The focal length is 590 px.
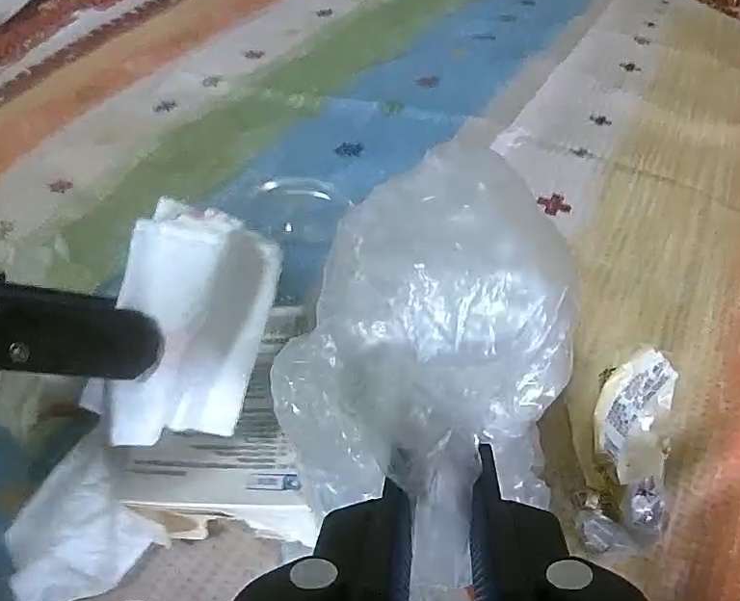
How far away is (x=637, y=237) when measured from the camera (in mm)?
310

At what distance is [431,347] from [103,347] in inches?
3.35

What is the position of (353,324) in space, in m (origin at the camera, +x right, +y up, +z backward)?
(-0.003, -0.005, -0.117)

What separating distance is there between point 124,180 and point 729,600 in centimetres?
43.5

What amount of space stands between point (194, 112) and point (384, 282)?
0.41 metres

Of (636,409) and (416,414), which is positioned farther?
(636,409)

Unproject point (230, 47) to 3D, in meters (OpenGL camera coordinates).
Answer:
(-0.148, 0.258, -0.559)

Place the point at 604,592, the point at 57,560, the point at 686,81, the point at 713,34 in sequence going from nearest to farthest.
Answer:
the point at 604,592 < the point at 57,560 < the point at 686,81 < the point at 713,34

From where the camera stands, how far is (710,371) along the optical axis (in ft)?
0.80

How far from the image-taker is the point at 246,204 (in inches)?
14.28

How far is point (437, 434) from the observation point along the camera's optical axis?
0.360 ft

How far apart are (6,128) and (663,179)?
59.3cm

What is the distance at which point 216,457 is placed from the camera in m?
0.20

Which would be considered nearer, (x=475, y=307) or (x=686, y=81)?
(x=475, y=307)

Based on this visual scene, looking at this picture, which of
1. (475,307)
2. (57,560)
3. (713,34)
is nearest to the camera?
(475,307)

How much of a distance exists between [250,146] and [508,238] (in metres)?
0.34

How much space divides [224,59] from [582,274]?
42.1 cm

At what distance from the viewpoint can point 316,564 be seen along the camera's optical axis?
3.09 inches

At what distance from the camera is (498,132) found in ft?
1.28

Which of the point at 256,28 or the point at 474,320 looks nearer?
the point at 474,320

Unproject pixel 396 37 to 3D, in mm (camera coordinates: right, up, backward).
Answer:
(21, 255, -535)

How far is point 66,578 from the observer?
0.18 metres

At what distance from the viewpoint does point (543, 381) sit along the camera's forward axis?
11.3cm
